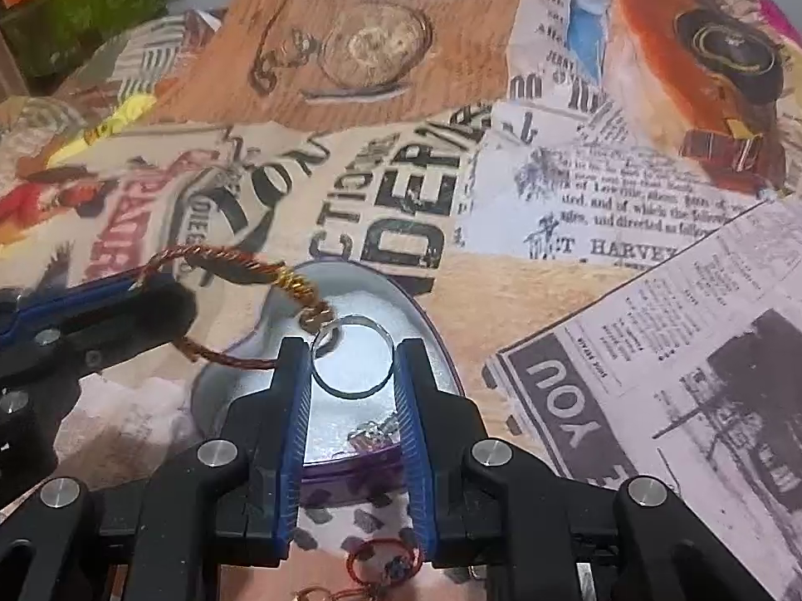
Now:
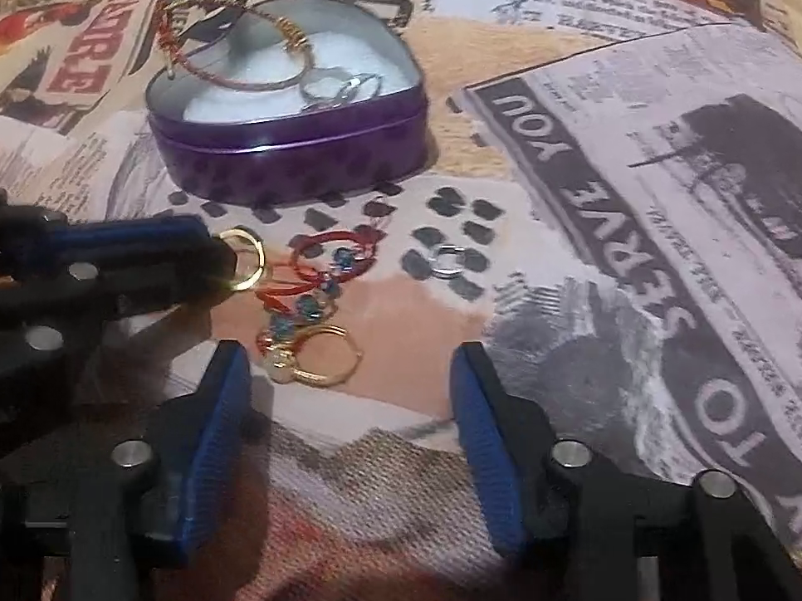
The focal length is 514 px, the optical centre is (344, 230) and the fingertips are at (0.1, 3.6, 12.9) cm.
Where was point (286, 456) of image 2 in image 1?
out of view
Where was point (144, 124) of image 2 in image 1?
[184, 405]
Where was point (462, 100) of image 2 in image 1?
[496, 371]
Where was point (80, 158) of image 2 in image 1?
[127, 435]
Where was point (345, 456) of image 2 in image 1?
out of view
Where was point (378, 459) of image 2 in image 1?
out of view
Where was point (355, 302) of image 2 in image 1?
out of view
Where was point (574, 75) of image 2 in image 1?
[606, 324]
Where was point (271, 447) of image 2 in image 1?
out of view
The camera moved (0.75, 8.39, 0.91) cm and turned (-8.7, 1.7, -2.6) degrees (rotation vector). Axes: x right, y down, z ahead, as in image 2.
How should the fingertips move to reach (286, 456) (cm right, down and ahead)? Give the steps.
Same point in image 1: out of view, so can't triangulate
Estimated depth ≈ 11.2 cm
Right of the camera ≈ -1.4 cm
Down from the camera ≈ 5.3 cm
Offset = (right, down, depth) - fingertips = (-1.4, 5.3, 11.2) - (0.1, 3.6, 12.9) = (-1.5, 1.7, -1.7) cm
Between the fingers? maybe
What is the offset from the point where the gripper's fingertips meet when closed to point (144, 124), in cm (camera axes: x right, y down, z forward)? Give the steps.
Same point in image 1: (184, 405)
Lens distortion: too large to triangulate
Estimated depth ≈ 20.8 cm
Right of the camera ≈ -8.7 cm
Down from the camera ≈ -4.6 cm
Offset = (right, down, depth) - fingertips = (-8.7, -4.6, 20.8) - (0.1, 3.6, 12.9) = (-8.8, -8.2, 7.9) cm
Between the fingers? no
